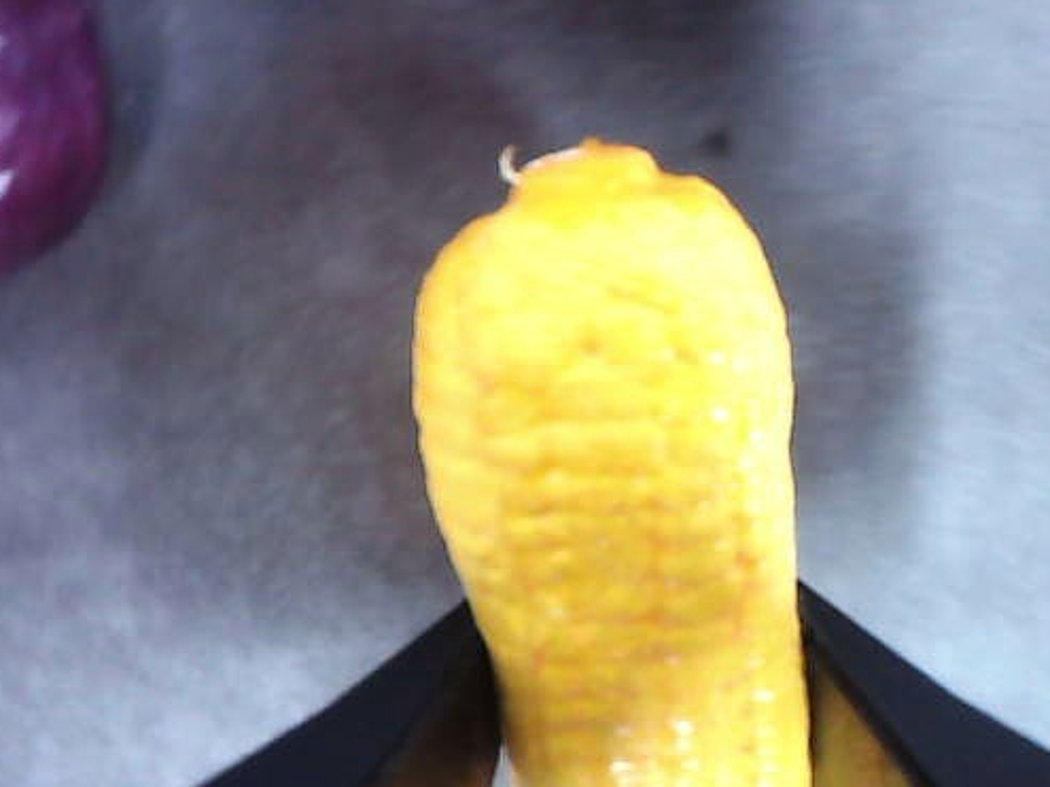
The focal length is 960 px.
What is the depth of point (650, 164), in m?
0.102
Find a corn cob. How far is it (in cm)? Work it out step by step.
Location: (607, 480)
Endpoints: (450, 554), (794, 526)
Apparent size = √((794 − 450)² + (554 − 526)²) = 345 px
Real size ≈ 3.7 cm
Distance from the camera = focal length × real size ÷ apparent size = 960 × 3.7 ÷ 345 = 10.3 cm
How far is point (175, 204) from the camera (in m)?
0.127
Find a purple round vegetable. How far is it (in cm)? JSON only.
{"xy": [15, 85], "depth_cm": 9.3}
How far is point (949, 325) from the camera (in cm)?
15.7
